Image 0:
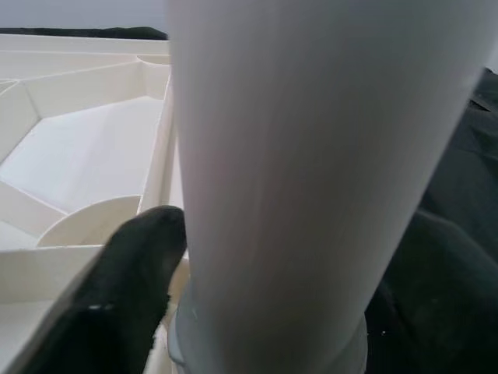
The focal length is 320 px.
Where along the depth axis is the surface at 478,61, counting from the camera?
0.046 metres.
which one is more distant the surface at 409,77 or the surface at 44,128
The surface at 44,128.
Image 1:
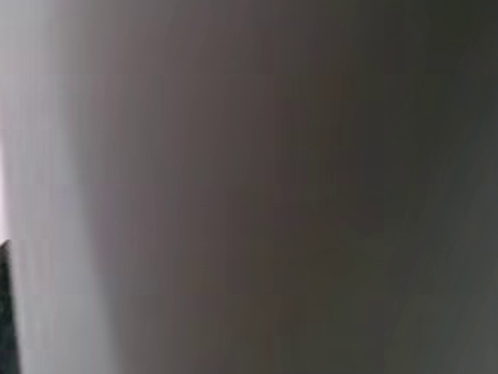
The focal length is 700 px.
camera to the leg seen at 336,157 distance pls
0.048 metres.
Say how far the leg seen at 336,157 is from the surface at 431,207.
0.007 metres.
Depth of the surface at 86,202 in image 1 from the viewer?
0.055 metres.
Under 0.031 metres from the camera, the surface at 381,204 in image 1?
No.
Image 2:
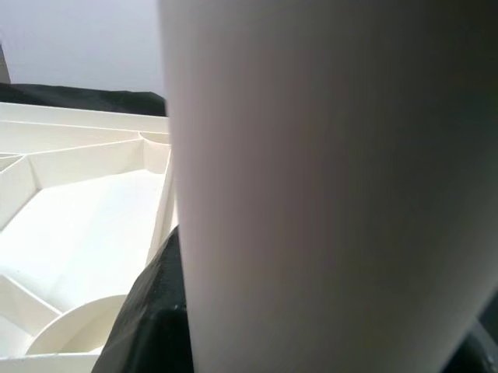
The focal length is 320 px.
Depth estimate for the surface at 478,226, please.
0.052 metres.
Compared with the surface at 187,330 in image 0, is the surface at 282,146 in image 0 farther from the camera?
No.
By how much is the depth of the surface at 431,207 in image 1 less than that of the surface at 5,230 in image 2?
0.184 metres.
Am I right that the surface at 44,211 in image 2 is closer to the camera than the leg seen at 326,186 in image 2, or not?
No.
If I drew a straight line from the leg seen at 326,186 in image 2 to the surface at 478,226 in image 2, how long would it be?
0.027 metres.
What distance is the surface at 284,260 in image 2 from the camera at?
0.055 metres.
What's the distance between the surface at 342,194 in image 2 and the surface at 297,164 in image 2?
0.009 metres.
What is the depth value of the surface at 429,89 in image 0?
0.042 metres.
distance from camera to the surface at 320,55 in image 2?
0.044 metres.
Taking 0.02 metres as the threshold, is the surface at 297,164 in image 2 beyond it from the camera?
Yes.
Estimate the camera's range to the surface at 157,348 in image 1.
0.057 metres.
